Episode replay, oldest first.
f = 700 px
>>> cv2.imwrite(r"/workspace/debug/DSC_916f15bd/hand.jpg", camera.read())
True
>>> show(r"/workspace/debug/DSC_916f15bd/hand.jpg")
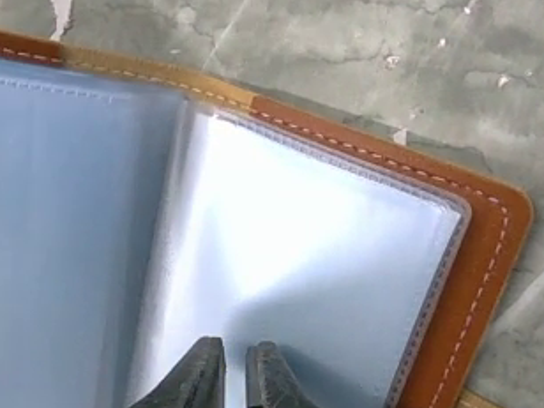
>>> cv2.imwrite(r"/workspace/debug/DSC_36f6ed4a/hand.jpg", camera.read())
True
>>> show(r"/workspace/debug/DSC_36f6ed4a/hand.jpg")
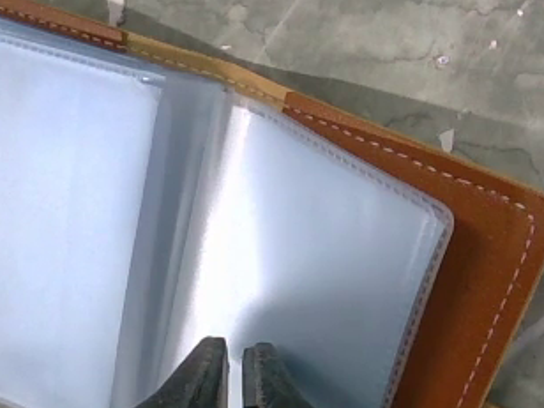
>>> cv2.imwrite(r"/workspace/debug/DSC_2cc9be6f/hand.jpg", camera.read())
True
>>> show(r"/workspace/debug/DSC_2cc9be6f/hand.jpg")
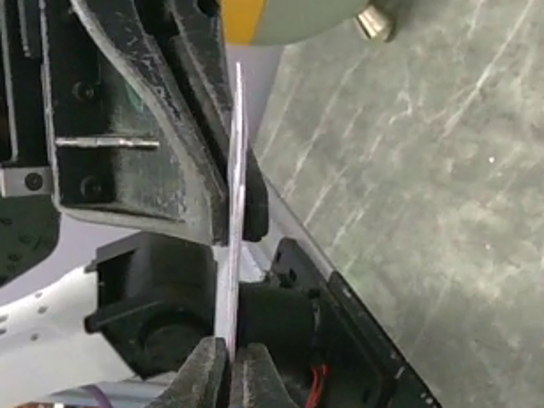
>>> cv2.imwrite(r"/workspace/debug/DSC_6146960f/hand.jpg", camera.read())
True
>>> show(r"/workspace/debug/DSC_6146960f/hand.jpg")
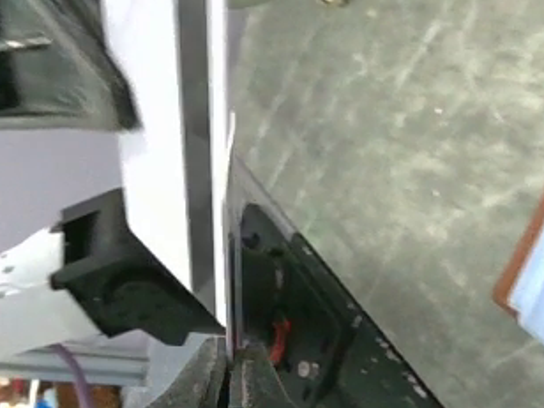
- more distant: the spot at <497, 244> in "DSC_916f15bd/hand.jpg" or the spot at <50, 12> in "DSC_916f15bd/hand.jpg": spot at <50, 12> in "DSC_916f15bd/hand.jpg"
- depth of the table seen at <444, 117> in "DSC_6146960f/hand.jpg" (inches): 14.3
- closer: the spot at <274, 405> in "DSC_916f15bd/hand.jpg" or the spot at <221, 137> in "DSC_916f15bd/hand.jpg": spot at <274, 405> in "DSC_916f15bd/hand.jpg"
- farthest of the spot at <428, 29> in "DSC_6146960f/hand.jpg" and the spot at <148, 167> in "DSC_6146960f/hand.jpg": spot at <428, 29> in "DSC_6146960f/hand.jpg"
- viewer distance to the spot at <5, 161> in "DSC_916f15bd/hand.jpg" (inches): 5.4
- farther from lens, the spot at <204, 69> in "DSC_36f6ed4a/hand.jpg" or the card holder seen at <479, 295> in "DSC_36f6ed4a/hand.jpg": spot at <204, 69> in "DSC_36f6ed4a/hand.jpg"
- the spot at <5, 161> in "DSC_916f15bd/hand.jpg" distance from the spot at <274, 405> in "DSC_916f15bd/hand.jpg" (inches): 2.9
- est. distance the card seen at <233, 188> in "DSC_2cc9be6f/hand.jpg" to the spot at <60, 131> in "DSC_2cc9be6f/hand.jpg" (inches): 3.1
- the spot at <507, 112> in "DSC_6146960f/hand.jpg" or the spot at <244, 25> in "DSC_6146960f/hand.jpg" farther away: spot at <244, 25> in "DSC_6146960f/hand.jpg"
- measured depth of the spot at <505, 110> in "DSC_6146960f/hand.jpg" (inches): 12.6
